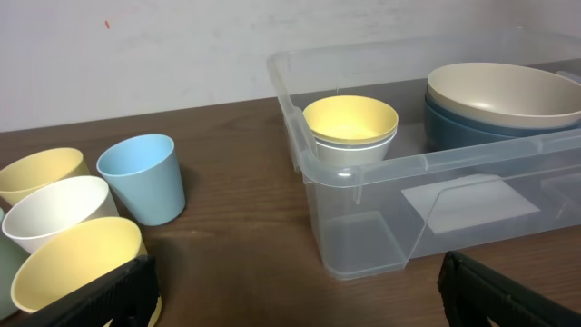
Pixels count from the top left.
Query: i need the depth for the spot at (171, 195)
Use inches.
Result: 12.7 inches or so.
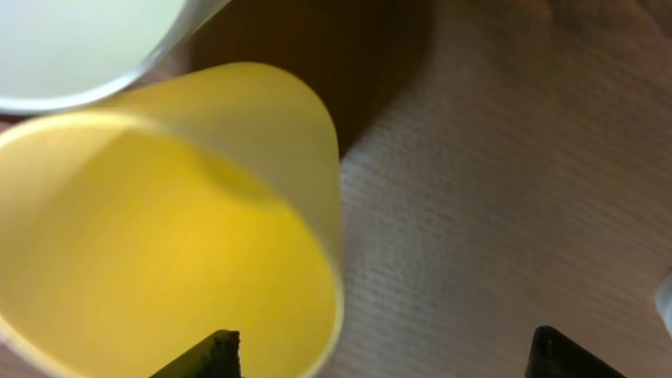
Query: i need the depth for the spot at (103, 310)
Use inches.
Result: 4.6 inches or so.
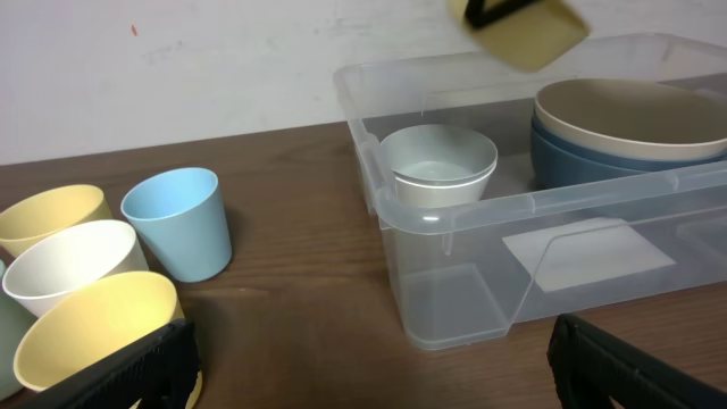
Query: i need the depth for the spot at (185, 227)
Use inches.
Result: 11.5 inches or so.
